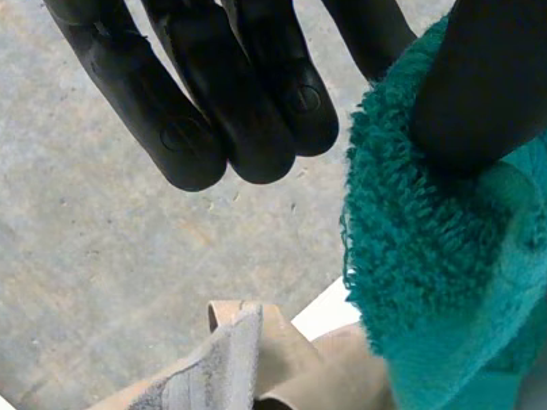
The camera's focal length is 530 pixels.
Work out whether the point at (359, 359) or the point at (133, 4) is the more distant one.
the point at (133, 4)
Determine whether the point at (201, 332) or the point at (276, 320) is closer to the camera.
the point at (276, 320)
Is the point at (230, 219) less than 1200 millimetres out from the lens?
yes
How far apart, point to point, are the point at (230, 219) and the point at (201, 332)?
130 millimetres
